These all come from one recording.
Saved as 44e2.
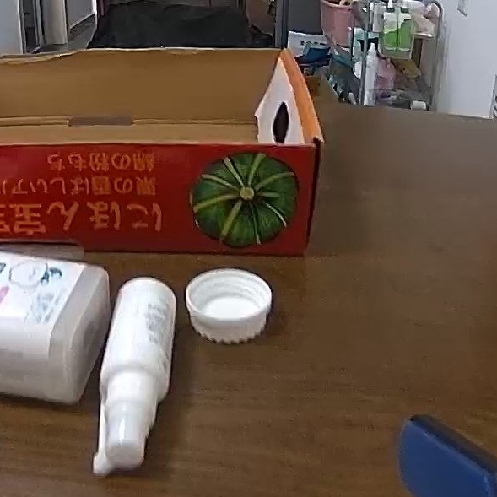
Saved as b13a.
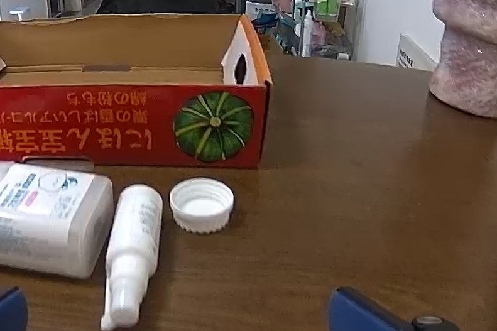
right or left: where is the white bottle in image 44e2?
left
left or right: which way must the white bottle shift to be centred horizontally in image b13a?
right
